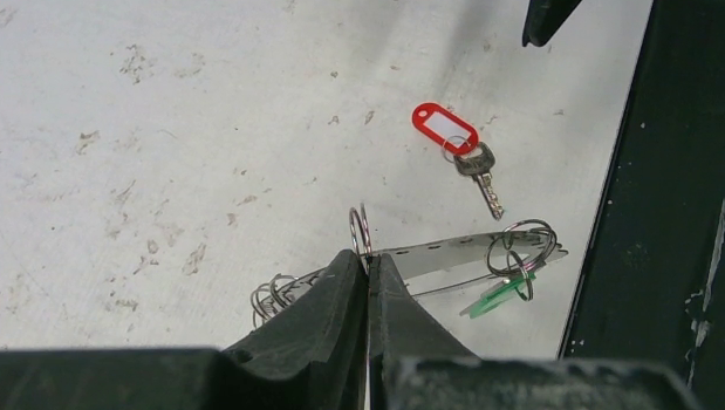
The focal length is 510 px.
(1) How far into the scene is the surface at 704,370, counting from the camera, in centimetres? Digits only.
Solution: 25.8
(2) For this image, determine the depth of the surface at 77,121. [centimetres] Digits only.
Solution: 38.5
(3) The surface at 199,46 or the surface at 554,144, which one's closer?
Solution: surface at 554,144
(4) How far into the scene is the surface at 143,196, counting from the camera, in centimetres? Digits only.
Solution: 35.3
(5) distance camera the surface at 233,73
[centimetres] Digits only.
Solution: 37.7
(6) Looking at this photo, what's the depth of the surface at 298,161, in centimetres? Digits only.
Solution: 34.2
